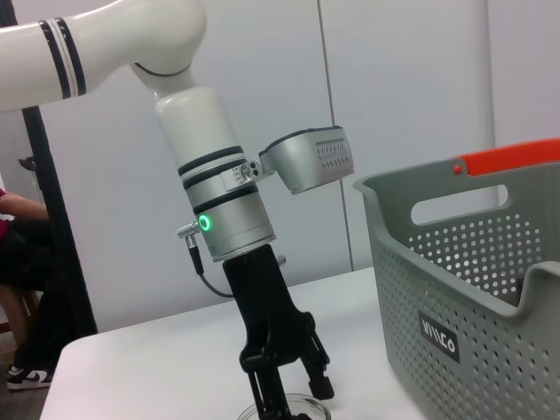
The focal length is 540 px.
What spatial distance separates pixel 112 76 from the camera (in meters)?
0.71

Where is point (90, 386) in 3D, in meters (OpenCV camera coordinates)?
(-0.210, 0.195, 0.600)

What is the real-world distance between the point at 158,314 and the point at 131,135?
264 mm

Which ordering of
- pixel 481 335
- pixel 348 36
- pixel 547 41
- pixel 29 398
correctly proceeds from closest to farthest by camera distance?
pixel 481 335 < pixel 547 41 < pixel 348 36 < pixel 29 398

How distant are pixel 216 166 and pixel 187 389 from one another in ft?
0.89

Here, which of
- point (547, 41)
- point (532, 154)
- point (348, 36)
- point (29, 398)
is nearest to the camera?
point (532, 154)

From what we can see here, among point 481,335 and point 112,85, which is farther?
point 112,85

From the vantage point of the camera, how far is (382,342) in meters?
0.59

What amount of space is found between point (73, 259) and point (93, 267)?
0.124 feet

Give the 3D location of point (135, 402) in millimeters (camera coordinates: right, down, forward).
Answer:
(-148, 197, 554)

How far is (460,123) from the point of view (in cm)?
81.6

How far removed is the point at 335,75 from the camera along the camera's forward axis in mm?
765

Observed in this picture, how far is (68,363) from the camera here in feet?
2.17

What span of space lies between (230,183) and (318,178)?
0.220 feet

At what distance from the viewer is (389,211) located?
0.54 m

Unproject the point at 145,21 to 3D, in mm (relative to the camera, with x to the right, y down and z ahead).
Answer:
(-94, -132, 382)

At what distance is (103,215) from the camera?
75.1 centimetres

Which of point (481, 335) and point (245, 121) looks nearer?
point (481, 335)

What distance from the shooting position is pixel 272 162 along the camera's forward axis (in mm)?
422

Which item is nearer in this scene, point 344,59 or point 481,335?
point 481,335

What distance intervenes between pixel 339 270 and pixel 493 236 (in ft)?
0.97

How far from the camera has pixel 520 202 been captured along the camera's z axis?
57.1cm
